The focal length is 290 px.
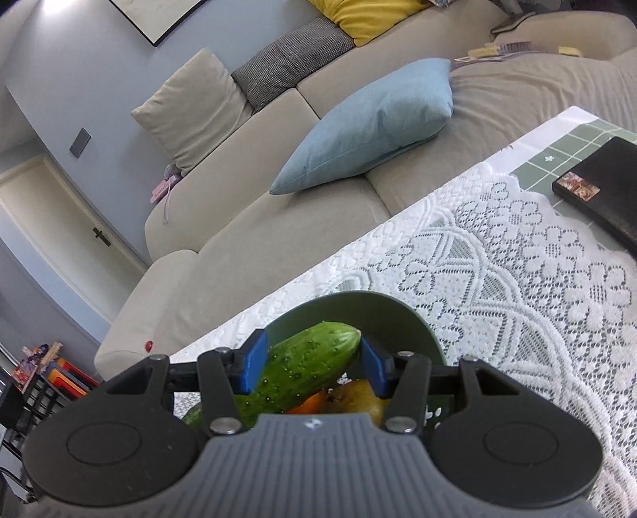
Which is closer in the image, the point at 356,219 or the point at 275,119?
the point at 356,219

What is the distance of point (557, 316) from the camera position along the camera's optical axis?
165 mm

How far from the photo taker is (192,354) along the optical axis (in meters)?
0.508

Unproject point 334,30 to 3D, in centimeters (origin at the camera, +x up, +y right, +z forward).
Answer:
(93.8, 8.0, 89.6)

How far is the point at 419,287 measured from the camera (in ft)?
0.946

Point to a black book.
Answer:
(597,187)

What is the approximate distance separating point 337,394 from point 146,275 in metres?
1.208

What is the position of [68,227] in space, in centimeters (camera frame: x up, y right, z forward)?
(38.9, -232.6, 210.5)

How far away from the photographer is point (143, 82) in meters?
1.039

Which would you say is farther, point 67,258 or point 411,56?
point 67,258

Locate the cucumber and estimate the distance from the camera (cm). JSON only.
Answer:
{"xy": [307, 367], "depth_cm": 13.0}

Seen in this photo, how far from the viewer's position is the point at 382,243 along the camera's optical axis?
15.16 inches

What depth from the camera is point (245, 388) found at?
95mm

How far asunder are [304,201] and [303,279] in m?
0.276

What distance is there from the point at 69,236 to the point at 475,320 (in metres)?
3.057

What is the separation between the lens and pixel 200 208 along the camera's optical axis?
1183mm

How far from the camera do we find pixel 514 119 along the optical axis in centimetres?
38.9

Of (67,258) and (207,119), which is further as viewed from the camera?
(67,258)

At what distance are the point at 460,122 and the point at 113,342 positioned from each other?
1125 millimetres

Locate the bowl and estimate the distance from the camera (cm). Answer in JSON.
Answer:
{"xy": [398, 315], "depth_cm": 17.8}
